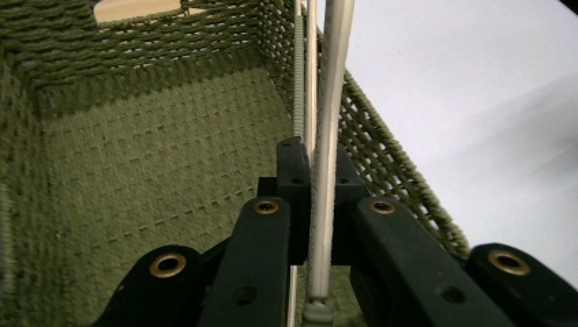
Which one is less deep in the scene, the spot at (356, 130) or the spot at (177, 25)? Return JSON.
Answer:
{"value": "spot at (356, 130)"}
Which lies at a shorter distance from the camera: the spot at (577, 120) or the spot at (97, 30)? Return JSON.
Answer:
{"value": "spot at (97, 30)"}
please estimate depth for the basket floor at (149, 169)
I need it in meters. Return JSON.
Answer:
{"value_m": 0.286}
Which one is closer to the lens, the spot at (344, 203) or the spot at (132, 101), in this image? Return JSON.
Answer:
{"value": "spot at (344, 203)"}
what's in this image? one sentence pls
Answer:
A black gripper is reaching over a green woven basket, with thin pale rods running up between its fingers.
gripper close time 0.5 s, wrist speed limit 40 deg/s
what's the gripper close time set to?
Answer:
0.5 s
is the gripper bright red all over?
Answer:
No, the gripper is black with brass-coloured fittings.
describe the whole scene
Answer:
A green woven basket takes up much of the left and middle of the view, on or next to a plain white surface. Black gripper parts with brass-coloured fittings come in from the bottom, and slim light-coloured rods stand up the middle. A bit of something pale and wood-coloured shows past the basket's far edge.
